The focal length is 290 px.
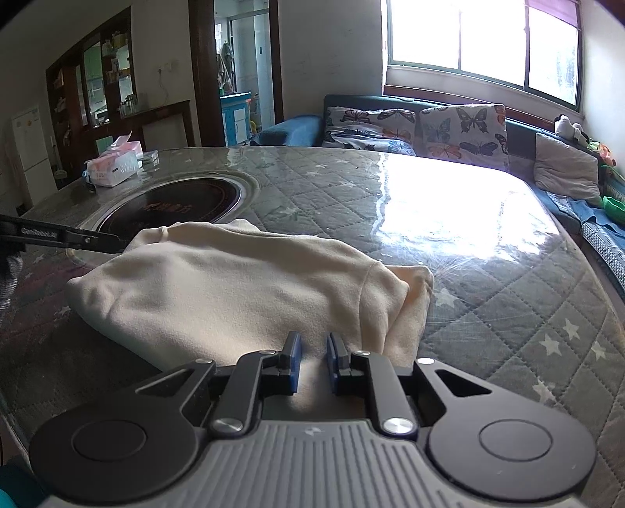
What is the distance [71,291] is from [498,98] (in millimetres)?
2976

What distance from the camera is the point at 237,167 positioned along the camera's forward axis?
0.508 meters

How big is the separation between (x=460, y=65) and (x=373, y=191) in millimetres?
2675

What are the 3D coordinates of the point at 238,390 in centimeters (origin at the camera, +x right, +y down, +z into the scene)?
(-2.0, 3.2, 7.2)

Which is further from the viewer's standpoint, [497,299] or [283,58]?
[283,58]

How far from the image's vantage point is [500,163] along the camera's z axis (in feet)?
4.965

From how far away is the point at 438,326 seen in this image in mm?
193

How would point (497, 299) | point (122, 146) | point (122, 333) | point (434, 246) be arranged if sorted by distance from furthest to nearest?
point (122, 146) → point (434, 246) → point (497, 299) → point (122, 333)

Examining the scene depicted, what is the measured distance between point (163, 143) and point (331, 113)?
1616 mm

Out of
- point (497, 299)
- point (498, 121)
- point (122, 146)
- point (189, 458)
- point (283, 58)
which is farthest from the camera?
point (283, 58)

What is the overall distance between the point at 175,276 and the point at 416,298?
18.2 centimetres

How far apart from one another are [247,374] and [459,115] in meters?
2.003

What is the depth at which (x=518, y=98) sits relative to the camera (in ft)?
5.833

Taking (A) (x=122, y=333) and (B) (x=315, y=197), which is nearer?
(A) (x=122, y=333)

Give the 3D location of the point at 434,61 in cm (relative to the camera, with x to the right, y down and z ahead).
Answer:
(112.7, -195.1, 198.3)

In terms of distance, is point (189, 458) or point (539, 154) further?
point (539, 154)

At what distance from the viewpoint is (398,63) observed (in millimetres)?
2096

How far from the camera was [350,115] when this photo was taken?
171.0 centimetres

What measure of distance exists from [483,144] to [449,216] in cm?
168.2

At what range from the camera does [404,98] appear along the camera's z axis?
1741 millimetres

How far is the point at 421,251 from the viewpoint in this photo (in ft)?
0.882

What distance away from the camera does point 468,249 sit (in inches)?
10.67

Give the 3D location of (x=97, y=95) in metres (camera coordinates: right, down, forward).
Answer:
(-3.129, -2.578, 2.747)
